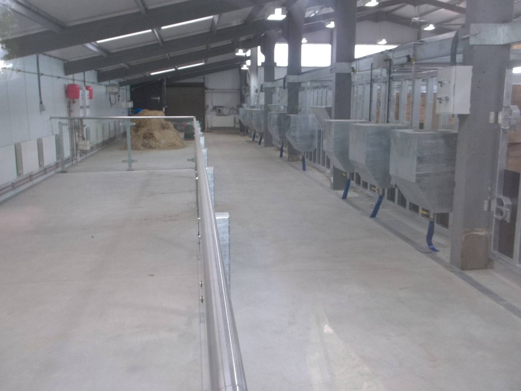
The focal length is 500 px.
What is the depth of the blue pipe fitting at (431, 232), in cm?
510.8
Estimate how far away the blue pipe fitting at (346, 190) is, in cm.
786.9
